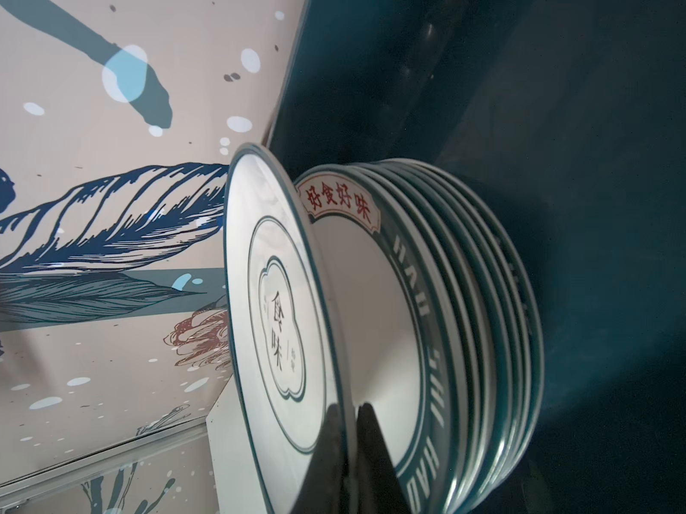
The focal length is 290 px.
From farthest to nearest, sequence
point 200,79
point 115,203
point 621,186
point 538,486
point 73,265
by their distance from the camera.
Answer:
1. point 73,265
2. point 115,203
3. point 200,79
4. point 538,486
5. point 621,186

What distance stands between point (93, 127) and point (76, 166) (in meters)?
0.030

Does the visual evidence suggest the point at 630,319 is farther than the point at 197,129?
No

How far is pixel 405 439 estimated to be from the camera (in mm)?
117

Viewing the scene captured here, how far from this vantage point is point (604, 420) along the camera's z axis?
11.0 centimetres

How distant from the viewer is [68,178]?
181 millimetres

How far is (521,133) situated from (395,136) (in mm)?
76

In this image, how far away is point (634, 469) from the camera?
10.3cm

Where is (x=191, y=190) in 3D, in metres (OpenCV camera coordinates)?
(-0.114, -0.047, 0.219)

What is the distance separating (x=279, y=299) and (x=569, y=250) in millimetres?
138

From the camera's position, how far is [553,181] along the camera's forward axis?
0.389ft

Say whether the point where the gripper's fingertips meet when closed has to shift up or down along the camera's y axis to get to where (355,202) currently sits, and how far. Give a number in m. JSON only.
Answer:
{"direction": "up", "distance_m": 0.072}

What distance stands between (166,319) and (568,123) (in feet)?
1.298

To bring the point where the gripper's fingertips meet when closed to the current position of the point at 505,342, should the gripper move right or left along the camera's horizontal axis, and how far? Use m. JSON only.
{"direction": "right", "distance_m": 0.056}

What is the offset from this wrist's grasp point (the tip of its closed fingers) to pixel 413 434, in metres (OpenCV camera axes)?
(0.026, 0.016, 0.018)

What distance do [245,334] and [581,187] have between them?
210 mm

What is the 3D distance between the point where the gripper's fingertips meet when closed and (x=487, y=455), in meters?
0.055

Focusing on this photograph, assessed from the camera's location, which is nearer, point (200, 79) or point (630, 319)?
point (630, 319)

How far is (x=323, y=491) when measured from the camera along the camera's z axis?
62 millimetres

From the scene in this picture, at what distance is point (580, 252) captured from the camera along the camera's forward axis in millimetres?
113

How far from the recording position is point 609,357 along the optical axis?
0.353ft

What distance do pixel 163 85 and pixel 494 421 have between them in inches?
8.51

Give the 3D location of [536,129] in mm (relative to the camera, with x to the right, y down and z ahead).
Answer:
(84, -52, 123)

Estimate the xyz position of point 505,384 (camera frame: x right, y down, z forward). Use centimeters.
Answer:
(5.7, 4.2, 10.1)

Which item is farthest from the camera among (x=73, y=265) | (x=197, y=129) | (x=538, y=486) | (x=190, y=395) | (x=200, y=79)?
(x=190, y=395)

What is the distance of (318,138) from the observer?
179mm

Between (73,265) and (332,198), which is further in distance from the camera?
(73,265)
